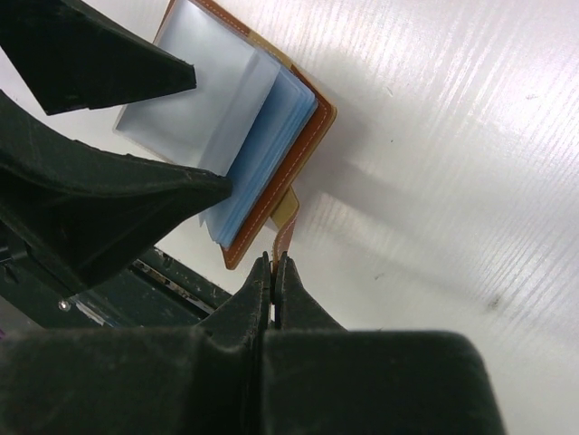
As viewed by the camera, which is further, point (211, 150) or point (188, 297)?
point (188, 297)

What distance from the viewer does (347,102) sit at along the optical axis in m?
0.197

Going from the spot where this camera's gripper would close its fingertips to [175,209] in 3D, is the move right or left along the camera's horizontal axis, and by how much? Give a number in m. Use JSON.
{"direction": "left", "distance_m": 0.045}

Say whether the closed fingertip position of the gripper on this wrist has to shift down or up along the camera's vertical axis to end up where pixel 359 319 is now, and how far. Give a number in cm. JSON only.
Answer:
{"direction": "down", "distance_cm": 4.3}

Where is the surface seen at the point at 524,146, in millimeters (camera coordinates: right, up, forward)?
(112, 35, 170)

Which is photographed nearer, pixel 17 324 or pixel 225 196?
pixel 225 196

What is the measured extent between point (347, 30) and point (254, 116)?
7.1 centimetres

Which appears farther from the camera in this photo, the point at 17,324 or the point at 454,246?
the point at 17,324

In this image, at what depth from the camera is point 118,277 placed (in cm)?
30.5

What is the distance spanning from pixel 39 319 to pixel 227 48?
33.9cm

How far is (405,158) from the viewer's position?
19.2cm

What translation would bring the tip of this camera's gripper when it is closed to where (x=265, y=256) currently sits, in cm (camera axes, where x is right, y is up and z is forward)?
(-0.5, 0.5, -0.1)

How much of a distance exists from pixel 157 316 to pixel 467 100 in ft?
0.897

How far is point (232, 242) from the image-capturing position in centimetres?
18.8

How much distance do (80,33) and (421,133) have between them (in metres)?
0.168

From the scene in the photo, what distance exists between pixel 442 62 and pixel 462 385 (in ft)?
0.596

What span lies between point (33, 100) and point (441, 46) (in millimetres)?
314

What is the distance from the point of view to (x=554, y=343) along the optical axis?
0.604ft

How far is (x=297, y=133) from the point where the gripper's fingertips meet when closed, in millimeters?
61

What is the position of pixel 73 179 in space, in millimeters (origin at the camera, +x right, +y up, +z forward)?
(-60, 11, 96)

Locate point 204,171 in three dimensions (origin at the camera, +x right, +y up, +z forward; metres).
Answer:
(-0.040, 0.022, 0.161)

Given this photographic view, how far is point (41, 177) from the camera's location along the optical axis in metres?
0.085

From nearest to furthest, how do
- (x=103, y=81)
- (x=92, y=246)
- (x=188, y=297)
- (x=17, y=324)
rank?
(x=92, y=246) < (x=103, y=81) < (x=188, y=297) < (x=17, y=324)

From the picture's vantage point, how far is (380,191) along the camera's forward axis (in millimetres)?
201

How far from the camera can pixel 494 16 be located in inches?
6.42

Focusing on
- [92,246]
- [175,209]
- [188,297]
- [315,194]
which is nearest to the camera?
[92,246]

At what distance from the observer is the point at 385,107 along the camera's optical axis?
0.190 metres
